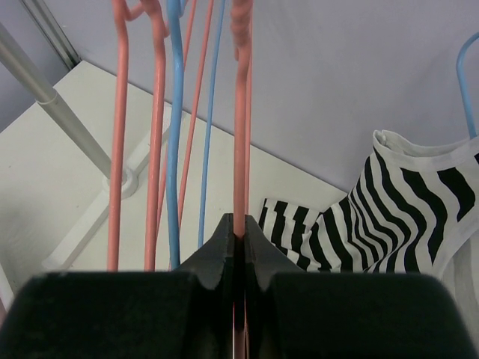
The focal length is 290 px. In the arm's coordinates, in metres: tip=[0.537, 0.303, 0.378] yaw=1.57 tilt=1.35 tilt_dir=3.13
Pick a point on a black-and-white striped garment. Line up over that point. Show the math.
Black-and-white striped garment: pixel (409, 212)
Where the gripper would land: (235, 298)
Error right in the picture ~ 0.178 m
Error up in the picture ~ 0.059 m
Picture right, in the arm's axes = (cos(yaw), sin(yaw)) = (cos(1.57), sin(1.57)) = (0.001, 1.000)
Picture up, in the arm's axes = (-sin(yaw), cos(yaw)) = (-1.000, 0.001)
Move = error right * picture right + error up * picture up = 0.178 * (0.001, 1.000) + 0.059 * (-1.000, 0.001) = (-0.059, 0.178) m
New position = tip + move = (0.537, 0.303) + (-0.059, 0.178) = (0.478, 0.481) m
Length of the move = sqrt((-0.059)**2 + 0.178**2) = 0.188 m
Lined up before moving (within 0.02 m)? 0.188 >= 0.02, so no
